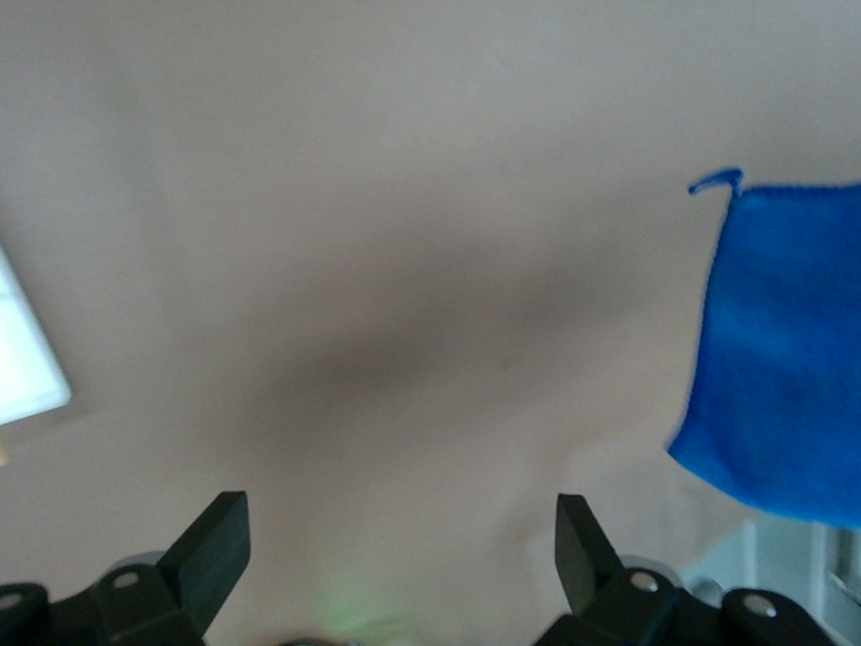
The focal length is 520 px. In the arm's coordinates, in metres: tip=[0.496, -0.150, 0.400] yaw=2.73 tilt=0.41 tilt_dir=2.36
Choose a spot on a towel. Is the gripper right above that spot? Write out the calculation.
Towel: at (787, 350)
Where the gripper would land: (275, 308)
Gap right in the image ≈ 0.213 m
Gap up in the image ≈ 0.023 m (measured in the arm's xy plane; from this camera angle, the point appears below the landing spot)
Image right, in the arm's axes = (cos(yaw), sin(yaw)) = (cos(2.73), sin(2.73)) = (-0.916, 0.400)
Image up, in the arm's axes = (-sin(yaw), cos(yaw)) = (-0.400, -0.916)
Move = gap right · image right + gap up · image up = 0.213 · (-0.916, 0.400) + 0.023 · (-0.400, -0.916) = (-0.204, 0.064) m
New position = tip + move = (0.496, -0.150) + (-0.204, 0.064) = (0.292, -0.086) m
Length of the move = √((-0.204)² + 0.064²) = 0.214 m
Lined up (within 0.02 m)? 0.214 ≥ 0.02, so no
